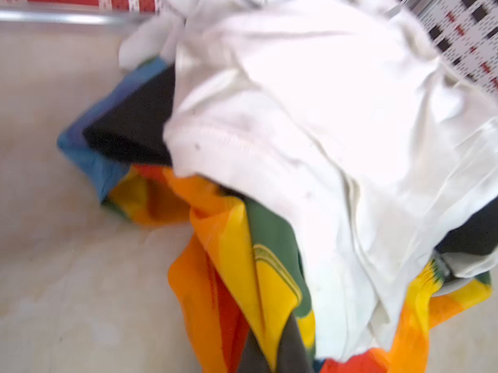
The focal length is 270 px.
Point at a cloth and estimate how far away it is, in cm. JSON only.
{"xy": [414, 154], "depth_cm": 20.8}
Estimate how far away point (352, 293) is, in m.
0.183
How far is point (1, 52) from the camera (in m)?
0.244
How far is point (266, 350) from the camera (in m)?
0.070
